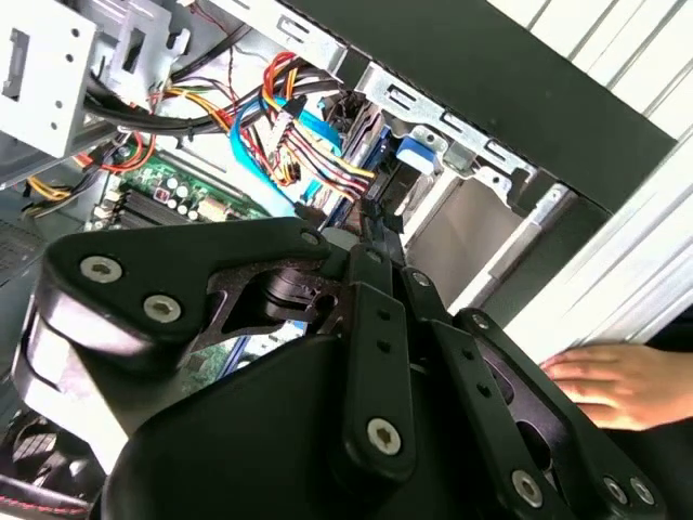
### Identify whichever of the surface at (551, 59) and the blue carrier seen at (417, 151) lies farther from the camera.
the blue carrier seen at (417, 151)

### Check if the surface at (650, 60) is closer to camera than the surface at (416, 113). Yes or no?
no

### distance from camera to the surface at (295, 258)?
about 106 mm

### How far does the surface at (512, 291) lie from the point of view of this shot?
about 200 mm

### Can you estimate how far the blue carrier seen at (417, 151) is from the surface at (295, 258)?
about 100 mm

